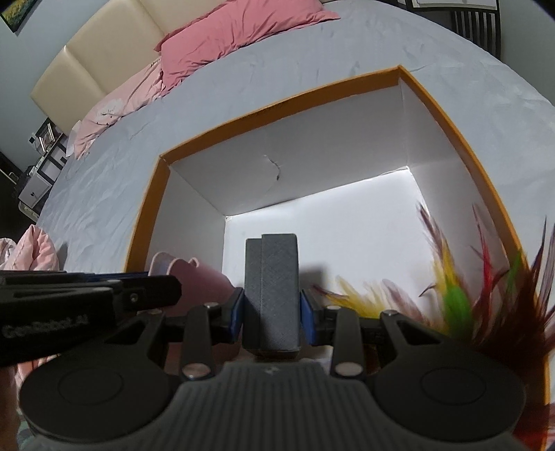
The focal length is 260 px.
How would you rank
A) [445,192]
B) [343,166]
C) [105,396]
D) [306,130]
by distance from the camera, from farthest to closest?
[343,166]
[306,130]
[445,192]
[105,396]

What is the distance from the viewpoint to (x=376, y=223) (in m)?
0.225

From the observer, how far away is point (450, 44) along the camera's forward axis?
0.340m

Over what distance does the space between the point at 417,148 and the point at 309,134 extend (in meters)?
0.090

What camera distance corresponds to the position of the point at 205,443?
0.034 meters

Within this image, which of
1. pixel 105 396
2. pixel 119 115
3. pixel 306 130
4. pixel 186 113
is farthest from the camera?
pixel 119 115

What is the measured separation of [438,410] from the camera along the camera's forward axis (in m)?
0.038

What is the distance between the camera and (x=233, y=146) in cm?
21.1

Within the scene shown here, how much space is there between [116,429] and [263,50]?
804 mm

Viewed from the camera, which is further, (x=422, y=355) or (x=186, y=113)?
(x=186, y=113)

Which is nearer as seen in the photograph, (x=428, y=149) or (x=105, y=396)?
(x=105, y=396)

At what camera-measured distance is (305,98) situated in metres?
0.174

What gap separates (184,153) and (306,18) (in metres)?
0.765

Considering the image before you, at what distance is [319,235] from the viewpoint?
0.244 metres

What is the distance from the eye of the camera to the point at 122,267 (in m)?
0.364

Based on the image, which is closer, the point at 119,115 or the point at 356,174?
the point at 356,174

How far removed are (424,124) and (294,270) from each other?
13.0 cm

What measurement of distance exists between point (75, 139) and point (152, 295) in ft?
4.436

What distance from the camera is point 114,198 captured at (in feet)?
1.655

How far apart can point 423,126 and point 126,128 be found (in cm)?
92.1

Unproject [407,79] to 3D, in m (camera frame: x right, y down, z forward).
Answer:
(0.093, -0.107, 0.140)

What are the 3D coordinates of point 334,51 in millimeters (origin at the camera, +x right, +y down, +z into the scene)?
(133, -399, 453)

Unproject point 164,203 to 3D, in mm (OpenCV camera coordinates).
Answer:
(-94, -27, 211)
